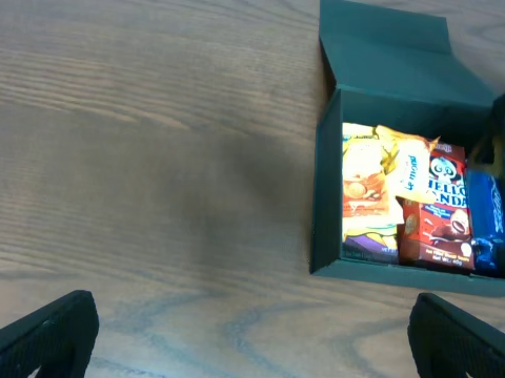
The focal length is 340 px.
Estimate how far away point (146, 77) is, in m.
0.427
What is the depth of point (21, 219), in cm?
34.4
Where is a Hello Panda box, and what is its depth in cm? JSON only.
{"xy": [436, 247], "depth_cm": 32.6}
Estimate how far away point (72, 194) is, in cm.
35.9
